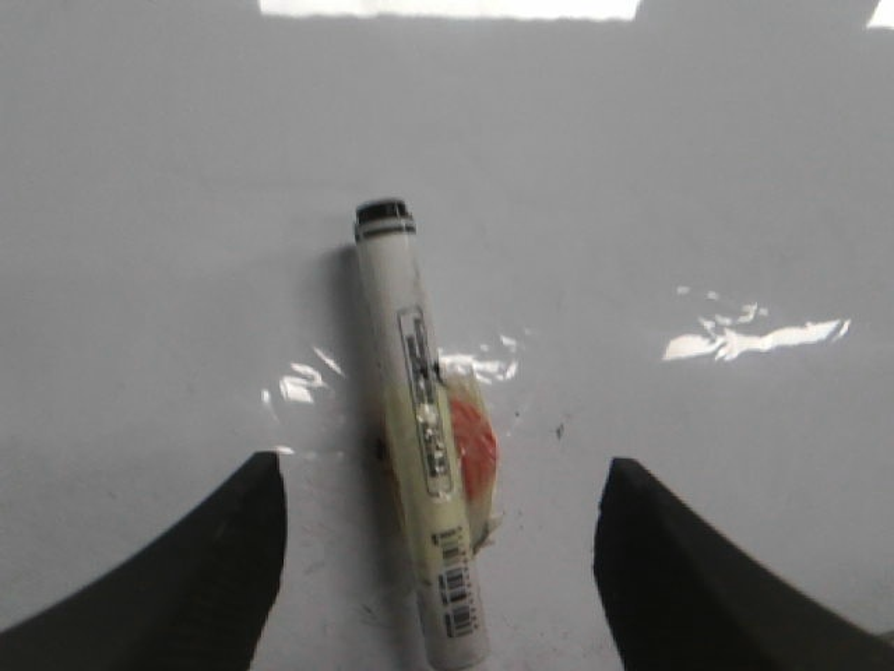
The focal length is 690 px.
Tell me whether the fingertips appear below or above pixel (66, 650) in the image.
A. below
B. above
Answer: B
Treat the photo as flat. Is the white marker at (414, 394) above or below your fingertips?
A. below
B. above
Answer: B
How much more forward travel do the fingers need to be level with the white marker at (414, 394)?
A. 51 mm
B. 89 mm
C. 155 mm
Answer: A
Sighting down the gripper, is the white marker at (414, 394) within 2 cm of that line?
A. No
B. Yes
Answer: B
